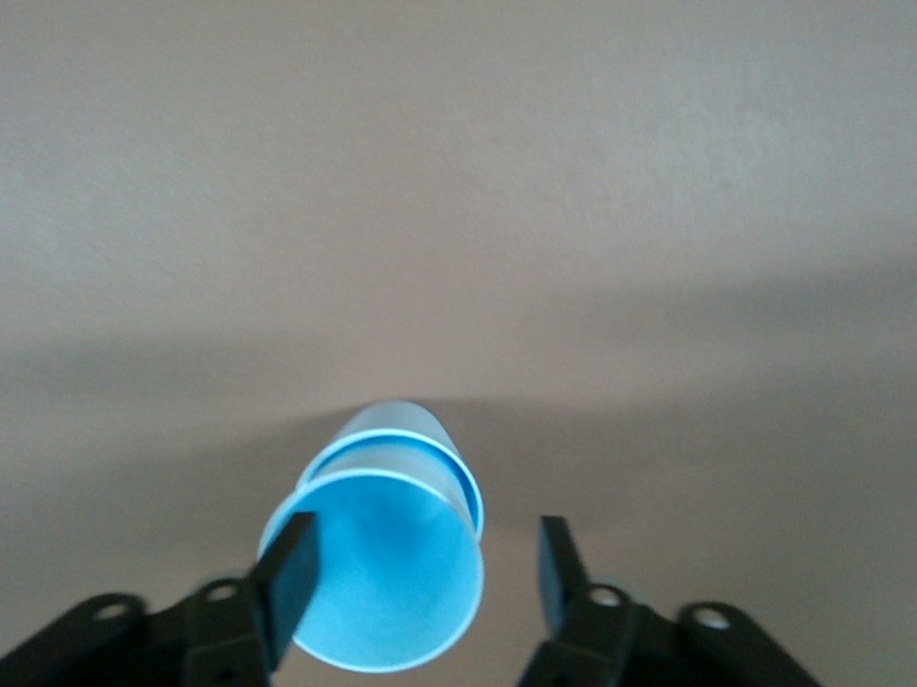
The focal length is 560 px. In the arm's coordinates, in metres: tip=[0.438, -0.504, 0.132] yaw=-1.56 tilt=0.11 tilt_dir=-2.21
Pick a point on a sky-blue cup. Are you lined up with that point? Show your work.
Sky-blue cup: pixel (393, 494)
Where the gripper would land: (422, 426)
Offset right in the picture ≈ -0.014 m
Offset up in the picture ≈ -0.022 m
Picture right, in the arm's axes = (cos(yaw), sin(yaw)) = (cos(-1.56), sin(-1.56)) = (0.011, -1.000)
Picture up, in the arm's axes = (-sin(yaw), cos(yaw)) = (1.000, 0.011)
Move = offset right · picture right + offset up · picture up = -0.014 · (0.011, -1.000) + (-0.022) · (1.000, 0.011) = (-0.022, 0.014) m
Goal = tip + move = (0.438, -0.504) + (-0.022, 0.014) = (0.416, -0.490) m
Distance to move = √((-0.022)² + 0.014²) = 0.026 m
Lined up (within 0.02 m)? 0.026 ≥ 0.02, so no
